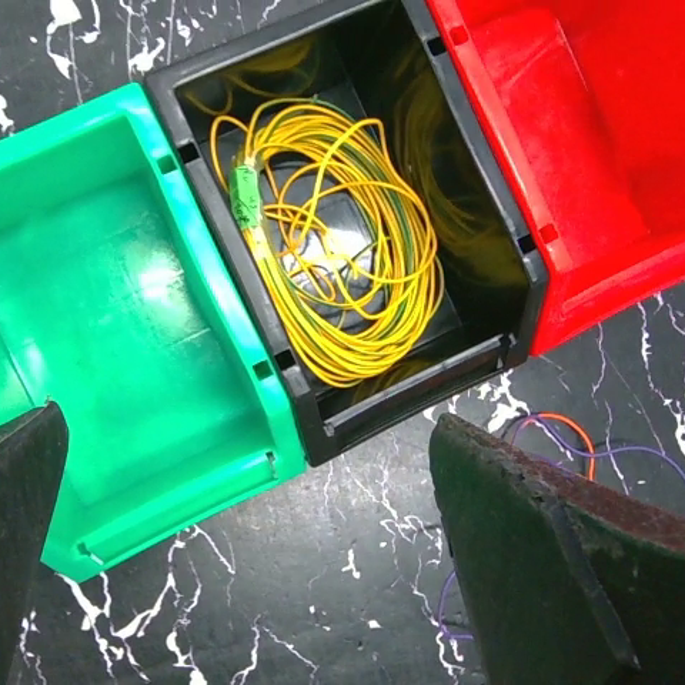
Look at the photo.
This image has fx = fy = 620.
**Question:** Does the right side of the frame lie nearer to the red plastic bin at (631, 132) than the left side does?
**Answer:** Yes.

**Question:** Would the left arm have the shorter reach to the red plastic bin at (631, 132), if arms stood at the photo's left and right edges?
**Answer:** No.

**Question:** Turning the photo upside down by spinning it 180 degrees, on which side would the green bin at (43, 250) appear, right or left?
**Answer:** Right.

